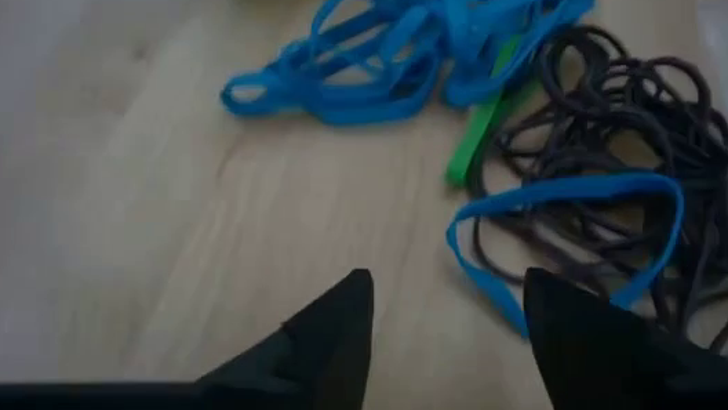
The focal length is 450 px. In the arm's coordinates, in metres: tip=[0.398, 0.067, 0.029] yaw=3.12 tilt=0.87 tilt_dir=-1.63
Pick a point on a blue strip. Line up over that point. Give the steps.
Blue strip: at (581, 187)
Spot straight below the gripper: (445, 317)
Offset right in the image ≈ 0.043 m
Offset up in the image ≈ 0.038 m
Image right, in the arm's axes = (cos(yaw), sin(yaw)) = (cos(3.12), sin(3.12)) = (-1.000, 0.022)
Image up, in the arm's axes = (-sin(yaw), cos(yaw)) = (-0.022, -1.000)
Move = offset right × image right + offset up × image up = 0.043 × (-1.000, 0.022) + 0.038 × (-0.022, -1.000) = (-0.044, -0.037) m
Target = tip + move = (0.398, 0.067) + (-0.044, -0.037) = (0.354, 0.030) m
Length of the move = √((-0.044)² + (-0.037)²) = 0.057 m
Lined up already (within 0.02 m)? 0.057 ≥ 0.02, so no
